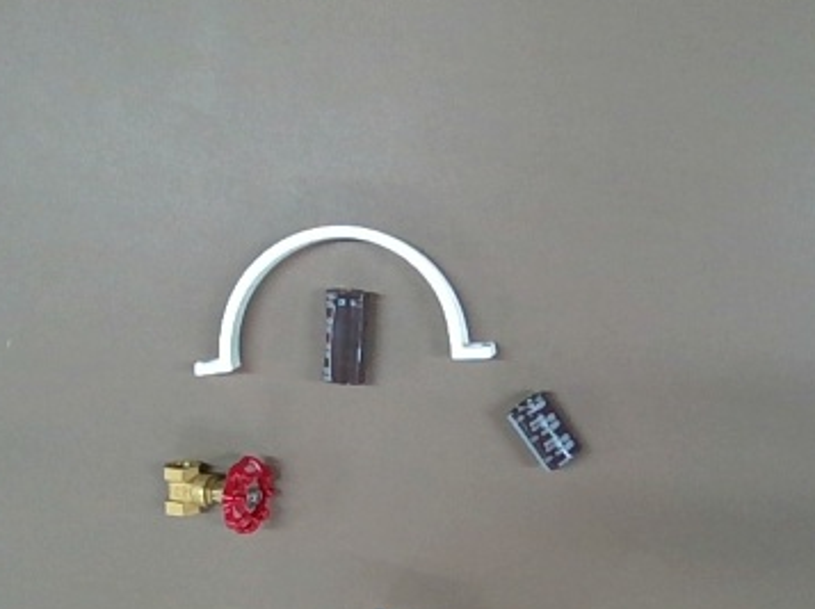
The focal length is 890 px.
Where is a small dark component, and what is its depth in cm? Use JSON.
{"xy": [533, 418], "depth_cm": 57.5}
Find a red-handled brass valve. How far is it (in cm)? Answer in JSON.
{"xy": [245, 489], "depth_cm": 58.5}
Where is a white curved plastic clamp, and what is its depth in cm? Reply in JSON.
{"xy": [469, 350], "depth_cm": 57.2}
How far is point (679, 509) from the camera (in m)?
0.607
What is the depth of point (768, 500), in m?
0.602
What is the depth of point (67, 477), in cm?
63.1
